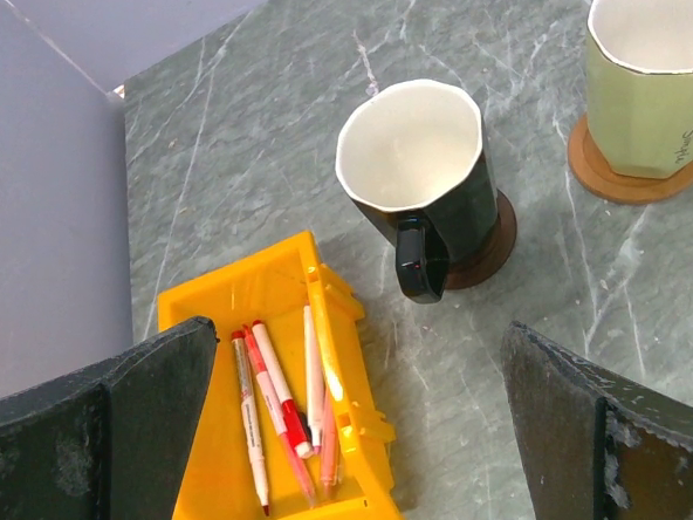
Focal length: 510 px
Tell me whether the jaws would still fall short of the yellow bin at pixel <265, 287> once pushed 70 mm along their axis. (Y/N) Y
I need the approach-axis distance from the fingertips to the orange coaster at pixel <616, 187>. 176 mm
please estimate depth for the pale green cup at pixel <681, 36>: 264 mm
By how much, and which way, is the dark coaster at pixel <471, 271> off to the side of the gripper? 70 mm to the right
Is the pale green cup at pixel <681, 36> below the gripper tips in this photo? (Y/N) N
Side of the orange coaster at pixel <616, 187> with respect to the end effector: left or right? right
